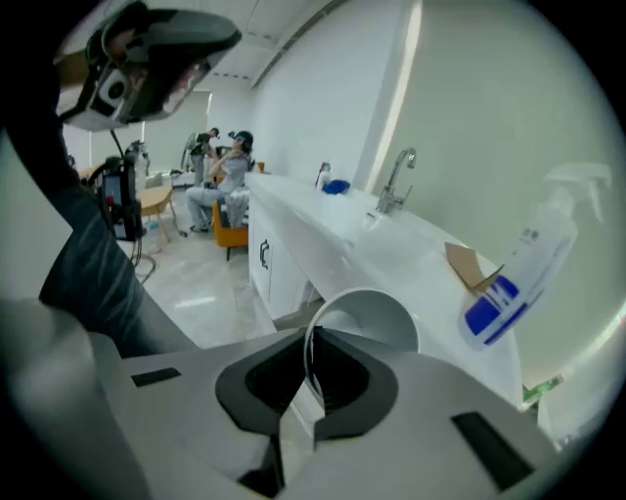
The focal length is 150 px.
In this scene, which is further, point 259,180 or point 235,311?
point 235,311

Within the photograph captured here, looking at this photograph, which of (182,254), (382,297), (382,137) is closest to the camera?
(382,297)

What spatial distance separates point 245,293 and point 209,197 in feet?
3.63

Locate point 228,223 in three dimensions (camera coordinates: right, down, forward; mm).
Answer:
(-667, -242, 1060)

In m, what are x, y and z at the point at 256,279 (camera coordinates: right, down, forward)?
(-0.340, 0.159, 0.855)

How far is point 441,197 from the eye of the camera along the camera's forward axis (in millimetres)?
542

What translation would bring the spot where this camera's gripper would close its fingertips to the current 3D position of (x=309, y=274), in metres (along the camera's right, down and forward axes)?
(0.000, -0.004, 0.229)

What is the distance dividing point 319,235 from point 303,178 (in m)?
1.11

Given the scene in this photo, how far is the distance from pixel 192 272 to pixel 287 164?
4.464 feet

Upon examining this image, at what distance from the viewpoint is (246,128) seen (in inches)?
112.07

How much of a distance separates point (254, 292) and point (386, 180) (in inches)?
45.97

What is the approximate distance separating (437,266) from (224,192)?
1796 mm

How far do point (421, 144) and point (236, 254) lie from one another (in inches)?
63.68

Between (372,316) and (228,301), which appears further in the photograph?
(228,301)

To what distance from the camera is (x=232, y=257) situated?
1.29 m

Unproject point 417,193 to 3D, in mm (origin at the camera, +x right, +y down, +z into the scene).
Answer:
(537, -309, 635)

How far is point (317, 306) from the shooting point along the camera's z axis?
38.0 cm

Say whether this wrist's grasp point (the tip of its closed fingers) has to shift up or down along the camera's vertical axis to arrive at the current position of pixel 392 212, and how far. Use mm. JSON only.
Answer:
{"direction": "up", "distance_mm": 225}

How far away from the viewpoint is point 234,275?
1124 mm

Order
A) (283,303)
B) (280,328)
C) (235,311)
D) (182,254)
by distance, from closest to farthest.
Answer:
(280,328), (283,303), (235,311), (182,254)

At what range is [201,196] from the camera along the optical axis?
1285 millimetres

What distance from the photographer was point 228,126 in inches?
104.23

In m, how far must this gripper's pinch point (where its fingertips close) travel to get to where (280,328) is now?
0.25

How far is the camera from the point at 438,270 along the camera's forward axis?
0.28 m

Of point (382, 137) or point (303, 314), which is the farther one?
point (382, 137)

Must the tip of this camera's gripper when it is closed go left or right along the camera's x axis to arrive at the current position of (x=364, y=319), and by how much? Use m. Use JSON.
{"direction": "right", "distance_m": 0.054}

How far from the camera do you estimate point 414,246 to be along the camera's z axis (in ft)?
1.31
